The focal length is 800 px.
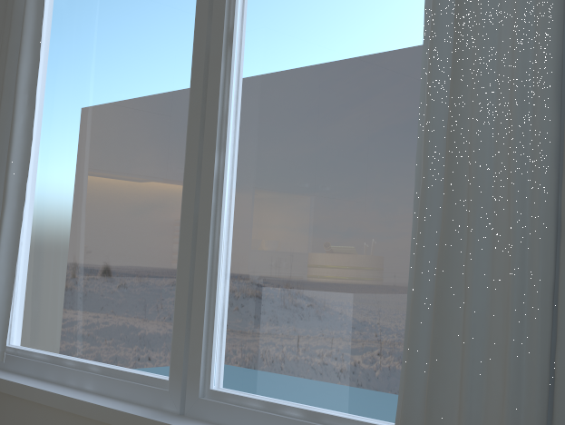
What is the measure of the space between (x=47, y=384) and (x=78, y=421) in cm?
28

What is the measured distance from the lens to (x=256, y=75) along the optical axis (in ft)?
8.21

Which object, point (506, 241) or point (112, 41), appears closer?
point (506, 241)

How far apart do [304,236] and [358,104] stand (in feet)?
1.33

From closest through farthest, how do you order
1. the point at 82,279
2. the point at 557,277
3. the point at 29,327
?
the point at 557,277 → the point at 82,279 → the point at 29,327

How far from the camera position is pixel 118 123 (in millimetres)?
3046

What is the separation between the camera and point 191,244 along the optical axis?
103 inches

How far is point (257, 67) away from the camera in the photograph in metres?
2.51

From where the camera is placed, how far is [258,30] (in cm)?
251

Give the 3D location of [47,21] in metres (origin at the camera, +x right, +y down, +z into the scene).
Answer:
(-1.02, -0.83, 3.53)

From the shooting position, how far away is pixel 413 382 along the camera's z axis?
1.75 metres

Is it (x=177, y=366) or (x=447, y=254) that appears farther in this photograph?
(x=177, y=366)

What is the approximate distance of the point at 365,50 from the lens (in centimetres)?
218

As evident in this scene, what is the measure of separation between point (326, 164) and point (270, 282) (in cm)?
39

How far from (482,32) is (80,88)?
2018 mm

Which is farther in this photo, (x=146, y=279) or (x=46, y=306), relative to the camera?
(x=46, y=306)

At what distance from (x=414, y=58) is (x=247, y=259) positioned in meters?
0.81

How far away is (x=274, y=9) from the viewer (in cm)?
247

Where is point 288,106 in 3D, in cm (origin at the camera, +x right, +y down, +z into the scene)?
(2, -32, 239)

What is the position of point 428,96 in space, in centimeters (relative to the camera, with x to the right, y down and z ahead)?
(33, -26, 180)

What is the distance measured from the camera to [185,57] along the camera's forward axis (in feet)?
9.13

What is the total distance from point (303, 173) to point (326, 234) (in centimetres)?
20

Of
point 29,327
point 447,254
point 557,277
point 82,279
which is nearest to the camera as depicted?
point 557,277
